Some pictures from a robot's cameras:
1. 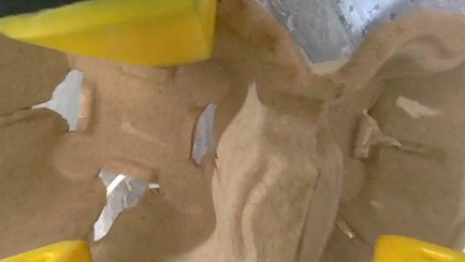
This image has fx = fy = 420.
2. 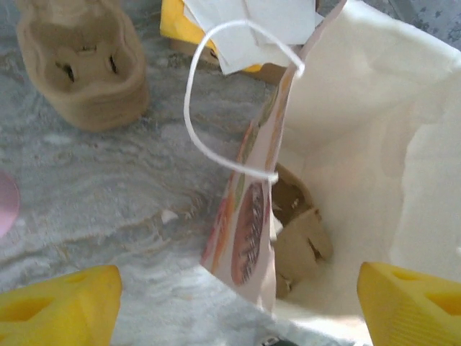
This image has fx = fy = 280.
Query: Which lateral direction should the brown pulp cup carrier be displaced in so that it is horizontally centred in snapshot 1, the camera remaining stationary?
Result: Left.
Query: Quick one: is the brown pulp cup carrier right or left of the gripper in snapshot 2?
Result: Left.
